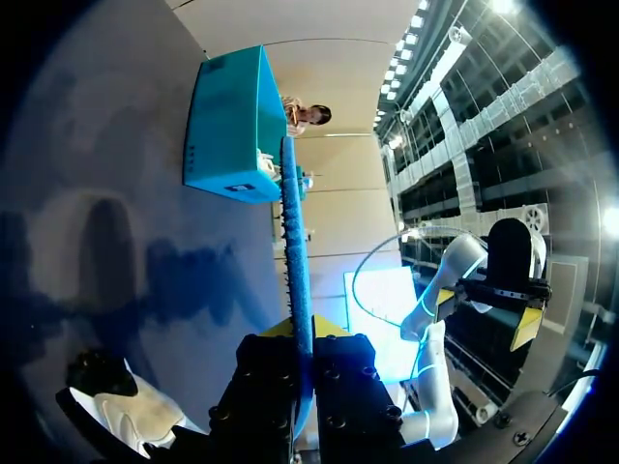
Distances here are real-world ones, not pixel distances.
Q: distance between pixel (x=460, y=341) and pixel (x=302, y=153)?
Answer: About 19.4 ft.
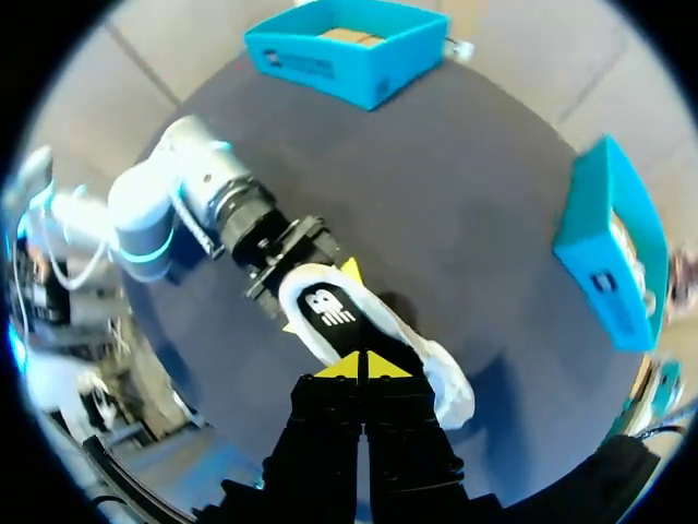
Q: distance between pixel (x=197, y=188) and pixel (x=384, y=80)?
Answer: About 1.1 ft.
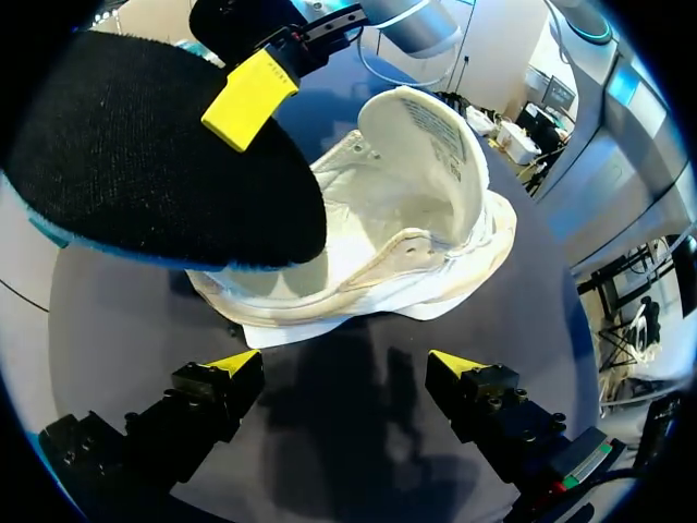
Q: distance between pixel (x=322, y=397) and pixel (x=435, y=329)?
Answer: About 0.4 ft.
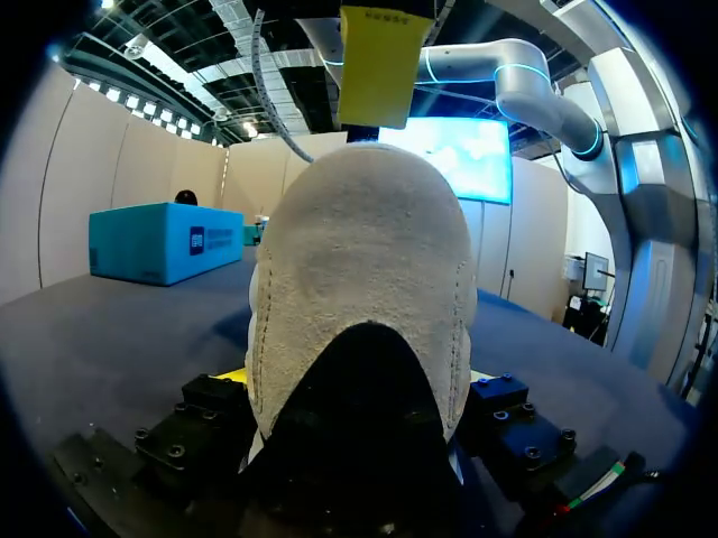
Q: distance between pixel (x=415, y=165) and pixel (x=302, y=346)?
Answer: About 0.2 ft.
